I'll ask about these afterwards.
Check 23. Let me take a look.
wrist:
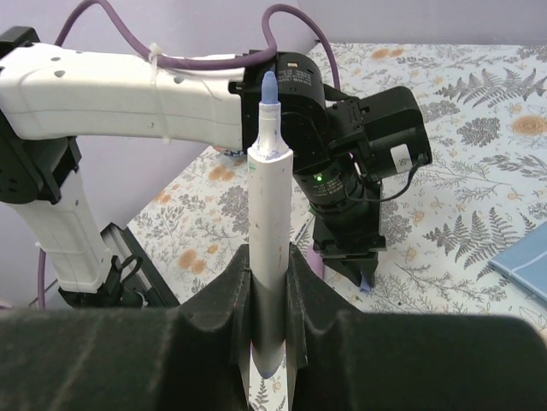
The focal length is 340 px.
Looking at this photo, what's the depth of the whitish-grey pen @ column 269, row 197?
93mm
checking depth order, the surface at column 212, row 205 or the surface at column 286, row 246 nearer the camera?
The surface at column 286, row 246
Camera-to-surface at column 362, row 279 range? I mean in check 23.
411mm
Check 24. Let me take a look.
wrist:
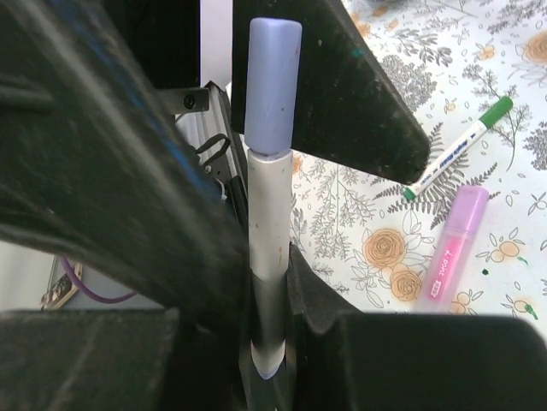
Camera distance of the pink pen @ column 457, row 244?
263mm
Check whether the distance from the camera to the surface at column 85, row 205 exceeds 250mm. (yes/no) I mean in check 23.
Yes
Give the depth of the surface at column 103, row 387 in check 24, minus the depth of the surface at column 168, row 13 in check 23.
-686mm
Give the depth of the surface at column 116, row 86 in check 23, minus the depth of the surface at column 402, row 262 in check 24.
-58mm
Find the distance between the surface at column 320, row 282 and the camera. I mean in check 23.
99mm
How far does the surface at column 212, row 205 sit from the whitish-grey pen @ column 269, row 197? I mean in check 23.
603mm
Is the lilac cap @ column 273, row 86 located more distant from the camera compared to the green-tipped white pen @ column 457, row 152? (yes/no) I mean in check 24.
No
